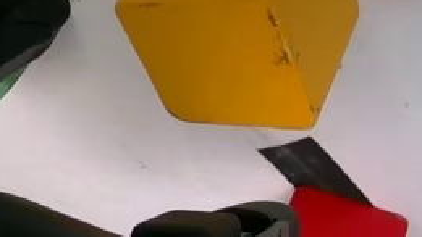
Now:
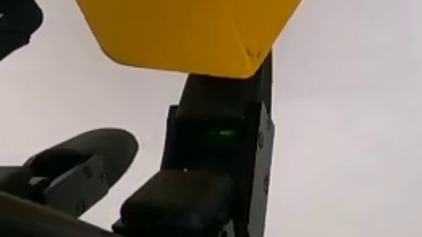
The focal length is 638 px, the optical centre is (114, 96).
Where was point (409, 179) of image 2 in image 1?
out of view
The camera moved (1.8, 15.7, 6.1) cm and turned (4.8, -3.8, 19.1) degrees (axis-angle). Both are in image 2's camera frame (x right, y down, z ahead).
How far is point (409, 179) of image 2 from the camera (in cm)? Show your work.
In image 1: out of view, so can't triangulate
Depth by eye ≈ 40.0 cm
